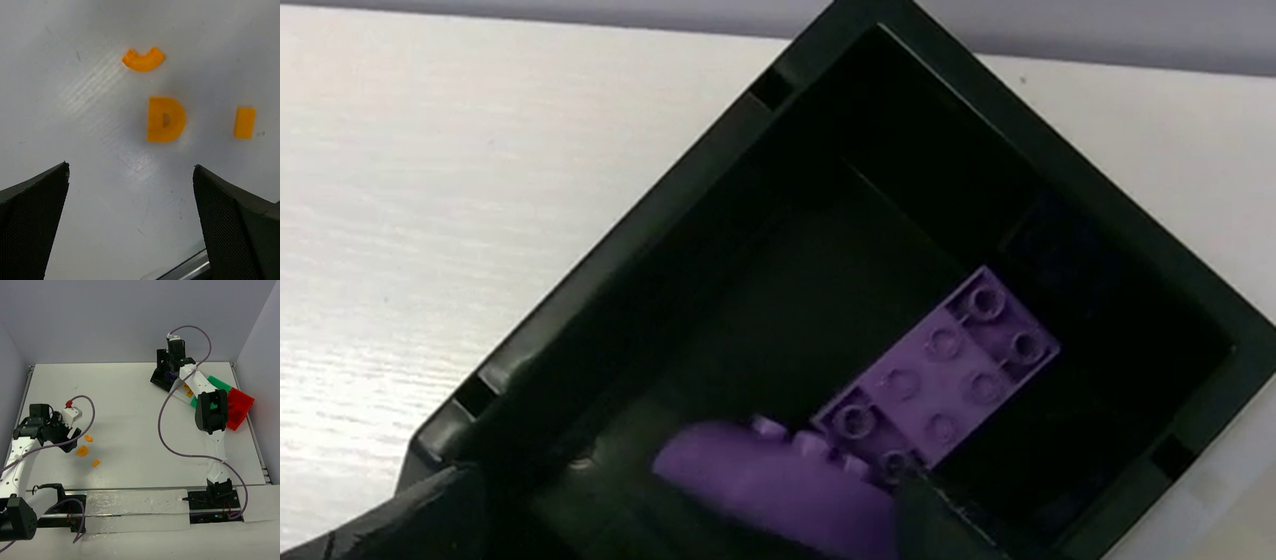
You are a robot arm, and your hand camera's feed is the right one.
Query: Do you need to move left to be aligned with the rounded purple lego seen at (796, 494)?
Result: no
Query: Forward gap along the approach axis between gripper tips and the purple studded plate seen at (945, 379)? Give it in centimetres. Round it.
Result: 6 cm
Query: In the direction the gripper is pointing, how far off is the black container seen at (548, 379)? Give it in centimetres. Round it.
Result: 4 cm
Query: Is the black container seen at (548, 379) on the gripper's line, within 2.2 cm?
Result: no
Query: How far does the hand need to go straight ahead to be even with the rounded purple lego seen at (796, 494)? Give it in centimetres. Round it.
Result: 3 cm
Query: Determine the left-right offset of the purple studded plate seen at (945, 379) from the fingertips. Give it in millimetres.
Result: right 67 mm
